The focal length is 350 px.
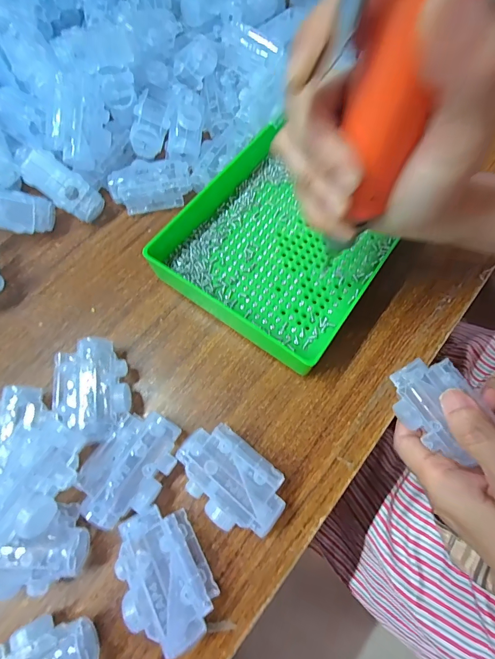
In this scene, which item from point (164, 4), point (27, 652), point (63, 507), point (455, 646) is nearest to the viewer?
point (27, 652)

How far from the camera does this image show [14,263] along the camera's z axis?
11.70 inches

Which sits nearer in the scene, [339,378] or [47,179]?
[339,378]

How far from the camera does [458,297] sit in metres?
0.276

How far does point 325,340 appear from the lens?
0.253 m

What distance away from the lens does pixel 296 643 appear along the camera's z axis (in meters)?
0.741

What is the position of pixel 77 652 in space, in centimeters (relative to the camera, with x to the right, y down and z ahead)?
(-8.7, 16.7, 18.0)

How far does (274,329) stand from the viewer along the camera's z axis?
260 mm

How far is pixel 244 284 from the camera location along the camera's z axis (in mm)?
273

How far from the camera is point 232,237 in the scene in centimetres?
28.9

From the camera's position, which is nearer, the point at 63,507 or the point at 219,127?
the point at 63,507

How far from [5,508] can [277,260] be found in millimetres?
231

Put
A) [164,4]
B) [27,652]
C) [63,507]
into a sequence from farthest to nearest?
[164,4]
[63,507]
[27,652]

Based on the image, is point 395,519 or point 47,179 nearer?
point 47,179

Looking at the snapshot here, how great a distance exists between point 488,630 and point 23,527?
1.081 feet

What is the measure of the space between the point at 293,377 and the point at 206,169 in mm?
191

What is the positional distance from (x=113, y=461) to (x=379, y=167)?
0.212 m

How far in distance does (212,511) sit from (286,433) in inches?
2.75

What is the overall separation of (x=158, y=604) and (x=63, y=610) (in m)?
0.067

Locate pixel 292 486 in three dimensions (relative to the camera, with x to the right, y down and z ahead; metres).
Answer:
(0.029, 0.102, 0.228)

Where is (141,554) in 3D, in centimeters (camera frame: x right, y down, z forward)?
(-5.8, 12.3, 19.1)

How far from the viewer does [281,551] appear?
21.4cm

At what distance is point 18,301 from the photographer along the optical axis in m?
0.283
